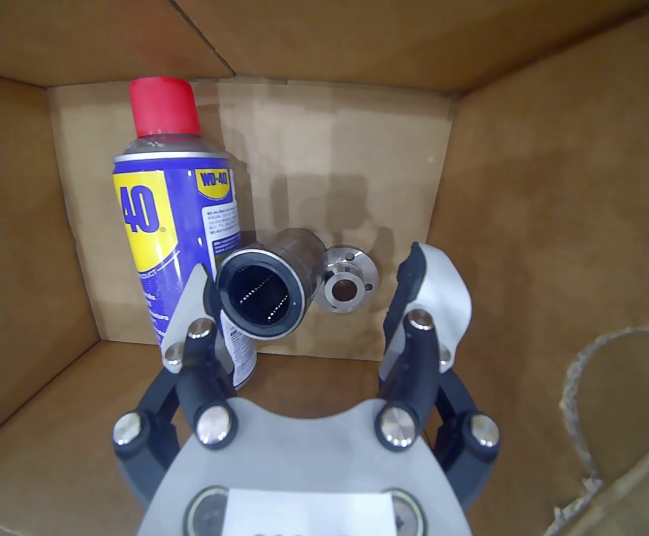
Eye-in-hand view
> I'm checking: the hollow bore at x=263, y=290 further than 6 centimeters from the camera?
Yes
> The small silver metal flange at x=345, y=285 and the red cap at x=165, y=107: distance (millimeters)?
153 millimeters
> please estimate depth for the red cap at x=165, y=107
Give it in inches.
4.7 inches
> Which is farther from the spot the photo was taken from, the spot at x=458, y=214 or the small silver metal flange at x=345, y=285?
The small silver metal flange at x=345, y=285
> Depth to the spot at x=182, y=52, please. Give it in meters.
0.118 meters
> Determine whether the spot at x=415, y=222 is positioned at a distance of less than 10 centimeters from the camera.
No
